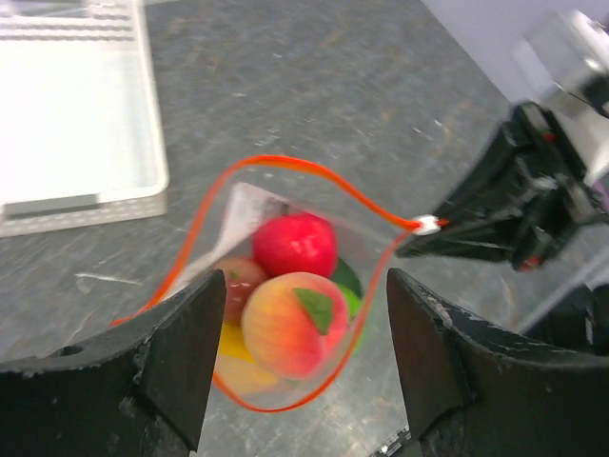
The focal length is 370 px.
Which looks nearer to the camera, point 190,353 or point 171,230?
point 190,353

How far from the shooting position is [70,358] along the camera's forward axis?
67 millimetres

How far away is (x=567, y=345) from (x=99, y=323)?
21.69 inches

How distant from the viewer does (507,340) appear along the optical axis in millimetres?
78

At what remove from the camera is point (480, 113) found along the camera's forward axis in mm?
655

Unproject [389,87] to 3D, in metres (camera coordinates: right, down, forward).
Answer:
(0.135, -0.239, 0.628)

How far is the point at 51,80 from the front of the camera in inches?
18.91

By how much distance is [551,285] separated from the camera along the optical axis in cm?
54.5

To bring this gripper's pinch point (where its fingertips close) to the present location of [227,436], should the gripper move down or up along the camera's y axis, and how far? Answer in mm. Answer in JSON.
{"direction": "down", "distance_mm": 193}

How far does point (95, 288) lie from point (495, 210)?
0.40 meters

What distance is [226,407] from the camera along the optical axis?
385 millimetres

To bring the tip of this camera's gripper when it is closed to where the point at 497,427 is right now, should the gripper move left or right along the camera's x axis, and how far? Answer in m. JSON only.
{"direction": "right", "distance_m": 0.035}

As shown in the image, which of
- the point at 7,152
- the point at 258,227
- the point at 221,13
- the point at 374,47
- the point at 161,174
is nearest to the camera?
the point at 258,227

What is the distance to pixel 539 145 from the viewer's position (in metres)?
0.20

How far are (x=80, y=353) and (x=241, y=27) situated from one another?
64.0 centimetres

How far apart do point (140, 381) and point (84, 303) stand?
38.4cm

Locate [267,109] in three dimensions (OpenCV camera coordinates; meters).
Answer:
(-0.063, -0.176, 0.549)

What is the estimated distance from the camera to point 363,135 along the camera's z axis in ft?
1.88

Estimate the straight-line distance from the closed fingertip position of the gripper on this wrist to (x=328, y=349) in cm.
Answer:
14.0

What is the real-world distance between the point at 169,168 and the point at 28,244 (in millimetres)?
176

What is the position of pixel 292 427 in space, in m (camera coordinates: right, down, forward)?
(-0.019, 0.212, 0.392)

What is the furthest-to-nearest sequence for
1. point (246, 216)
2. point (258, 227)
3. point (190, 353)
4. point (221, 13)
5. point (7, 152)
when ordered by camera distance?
point (221, 13) → point (7, 152) → point (258, 227) → point (246, 216) → point (190, 353)

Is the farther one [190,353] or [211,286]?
[211,286]

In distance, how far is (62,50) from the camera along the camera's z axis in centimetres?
49.7

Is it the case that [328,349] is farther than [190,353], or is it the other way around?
[328,349]

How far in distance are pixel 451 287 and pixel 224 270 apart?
0.33m

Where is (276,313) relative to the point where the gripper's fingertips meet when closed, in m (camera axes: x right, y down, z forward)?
(-0.021, 0.040, 0.107)
